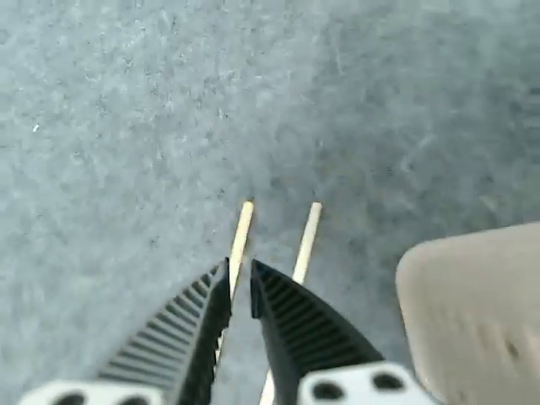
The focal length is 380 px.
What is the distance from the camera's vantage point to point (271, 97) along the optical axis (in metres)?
0.211

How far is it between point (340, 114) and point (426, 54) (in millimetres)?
55

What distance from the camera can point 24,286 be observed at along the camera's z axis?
0.214 m

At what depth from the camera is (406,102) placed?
0.663 ft

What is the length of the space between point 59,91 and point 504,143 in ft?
0.814

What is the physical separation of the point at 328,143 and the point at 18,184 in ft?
0.588

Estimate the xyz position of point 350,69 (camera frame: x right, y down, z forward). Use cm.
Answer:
(4.4, -7.3, 20.8)

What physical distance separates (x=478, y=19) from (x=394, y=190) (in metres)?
0.102

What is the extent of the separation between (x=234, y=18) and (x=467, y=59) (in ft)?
0.423

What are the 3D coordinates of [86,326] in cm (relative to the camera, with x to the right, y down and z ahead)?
(-9.9, 6.7, 20.8)

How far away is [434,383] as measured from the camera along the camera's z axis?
177 millimetres

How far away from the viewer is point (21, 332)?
0.695ft

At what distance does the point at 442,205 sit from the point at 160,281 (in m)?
0.153

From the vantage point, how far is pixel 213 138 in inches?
8.36

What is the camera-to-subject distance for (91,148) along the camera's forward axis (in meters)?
0.219

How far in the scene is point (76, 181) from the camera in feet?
0.716

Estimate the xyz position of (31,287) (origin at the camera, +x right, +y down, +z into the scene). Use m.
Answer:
(-0.133, 0.047, 0.214)

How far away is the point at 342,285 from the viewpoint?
0.641ft
